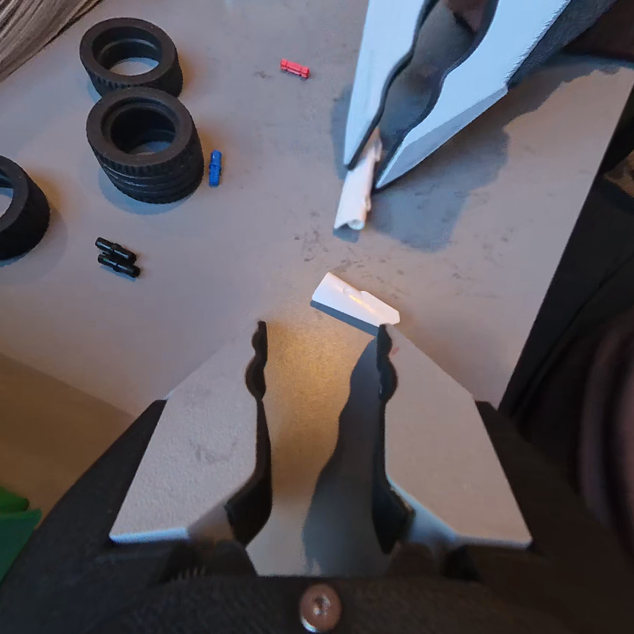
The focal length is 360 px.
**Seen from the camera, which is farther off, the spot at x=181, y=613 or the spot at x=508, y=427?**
the spot at x=508, y=427

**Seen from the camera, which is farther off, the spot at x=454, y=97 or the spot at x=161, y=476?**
the spot at x=454, y=97

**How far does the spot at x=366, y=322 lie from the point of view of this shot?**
16.2cm

